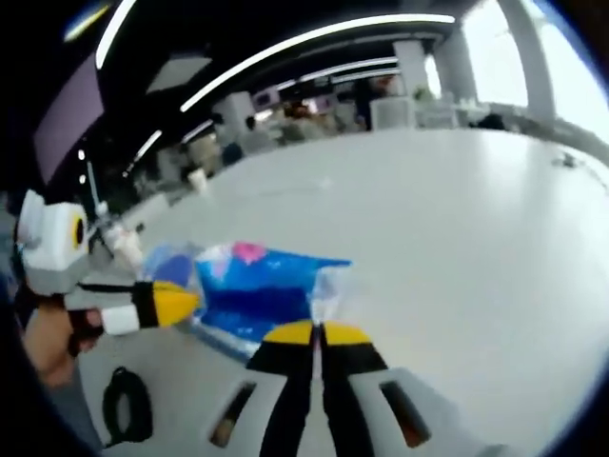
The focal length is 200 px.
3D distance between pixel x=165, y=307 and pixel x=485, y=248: 29.6 centimetres.
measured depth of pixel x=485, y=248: 15.0 centimetres.
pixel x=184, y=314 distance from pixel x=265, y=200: 30.5 centimetres.
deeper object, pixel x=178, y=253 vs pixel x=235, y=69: Pixel x=235, y=69.
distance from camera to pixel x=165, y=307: 11.9 centimetres.
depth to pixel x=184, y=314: 13.4 centimetres.
